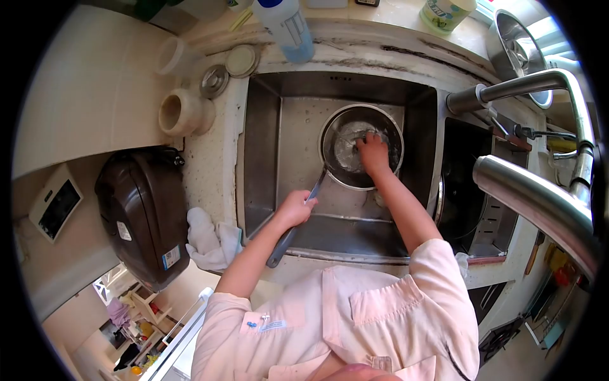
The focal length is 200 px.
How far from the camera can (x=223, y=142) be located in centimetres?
39.8

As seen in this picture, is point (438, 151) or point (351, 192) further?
point (351, 192)

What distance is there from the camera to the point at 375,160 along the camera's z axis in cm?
44.3

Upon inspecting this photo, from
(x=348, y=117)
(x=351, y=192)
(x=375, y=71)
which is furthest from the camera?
(x=351, y=192)

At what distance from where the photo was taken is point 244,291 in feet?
1.073

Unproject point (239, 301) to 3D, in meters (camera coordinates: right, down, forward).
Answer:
(-0.128, 0.198, 0.304)

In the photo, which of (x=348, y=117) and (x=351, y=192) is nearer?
(x=348, y=117)

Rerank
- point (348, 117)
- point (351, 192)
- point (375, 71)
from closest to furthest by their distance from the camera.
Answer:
1. point (375, 71)
2. point (348, 117)
3. point (351, 192)

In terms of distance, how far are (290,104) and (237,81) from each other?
0.232 m

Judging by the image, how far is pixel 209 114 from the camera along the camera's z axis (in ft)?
1.201

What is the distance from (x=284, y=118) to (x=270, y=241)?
0.394 metres

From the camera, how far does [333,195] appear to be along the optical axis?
61.9 cm

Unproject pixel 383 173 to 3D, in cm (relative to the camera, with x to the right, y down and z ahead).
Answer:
(17.0, -4.6, 41.8)

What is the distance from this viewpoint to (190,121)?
308 millimetres

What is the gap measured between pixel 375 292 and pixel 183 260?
0.465 metres

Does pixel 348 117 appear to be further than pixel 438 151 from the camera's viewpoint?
Yes

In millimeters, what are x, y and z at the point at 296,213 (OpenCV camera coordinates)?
(-23, 38, 391)

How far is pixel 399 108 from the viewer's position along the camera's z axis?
0.513m

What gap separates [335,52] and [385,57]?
10.4cm

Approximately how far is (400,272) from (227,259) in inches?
16.71

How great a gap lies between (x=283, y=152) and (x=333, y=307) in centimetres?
46.7

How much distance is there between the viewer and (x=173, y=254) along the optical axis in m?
0.364

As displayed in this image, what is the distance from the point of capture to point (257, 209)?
0.513m
